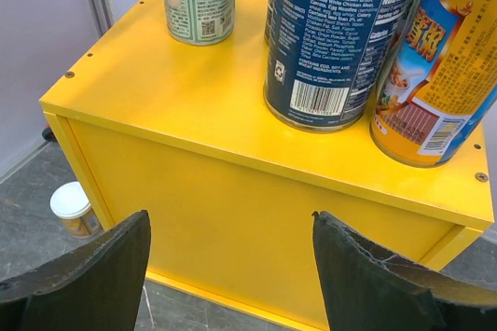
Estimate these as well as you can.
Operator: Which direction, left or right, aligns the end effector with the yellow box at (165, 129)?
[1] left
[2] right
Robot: 1
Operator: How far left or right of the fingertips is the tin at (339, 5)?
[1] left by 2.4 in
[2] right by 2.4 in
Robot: 2
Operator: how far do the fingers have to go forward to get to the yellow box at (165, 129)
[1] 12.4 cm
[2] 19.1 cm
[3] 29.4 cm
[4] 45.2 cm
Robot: 1
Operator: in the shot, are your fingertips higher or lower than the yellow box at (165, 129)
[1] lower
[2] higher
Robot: 1
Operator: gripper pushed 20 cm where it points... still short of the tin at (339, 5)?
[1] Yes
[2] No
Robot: 2
